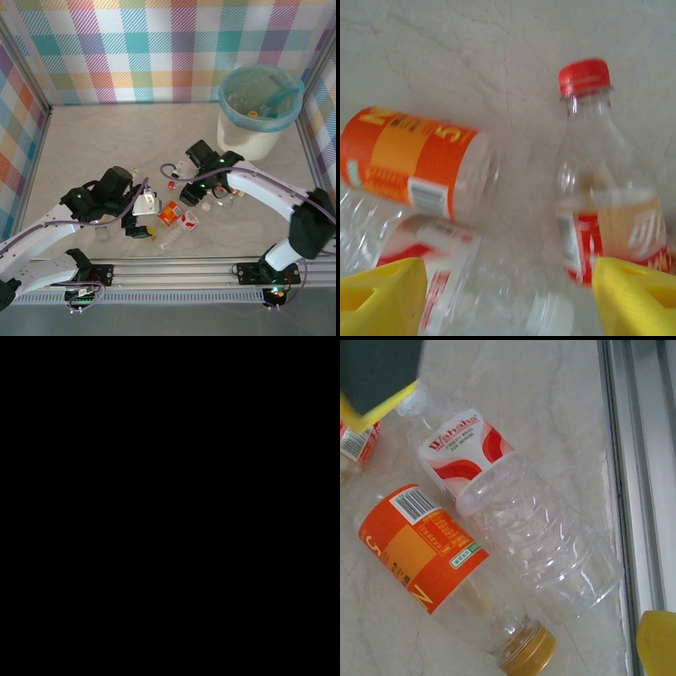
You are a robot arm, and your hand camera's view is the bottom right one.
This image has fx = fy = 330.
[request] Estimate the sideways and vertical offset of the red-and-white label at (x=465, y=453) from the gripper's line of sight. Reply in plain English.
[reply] You'd go 0.2 inches to the left and 0.3 inches up.
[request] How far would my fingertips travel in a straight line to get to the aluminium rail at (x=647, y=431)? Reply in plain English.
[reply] Looks like 9.9 inches.
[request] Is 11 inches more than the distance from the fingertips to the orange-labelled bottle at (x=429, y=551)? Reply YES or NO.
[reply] YES
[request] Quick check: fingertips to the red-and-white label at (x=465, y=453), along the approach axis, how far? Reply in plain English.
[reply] Estimated 5.7 inches.
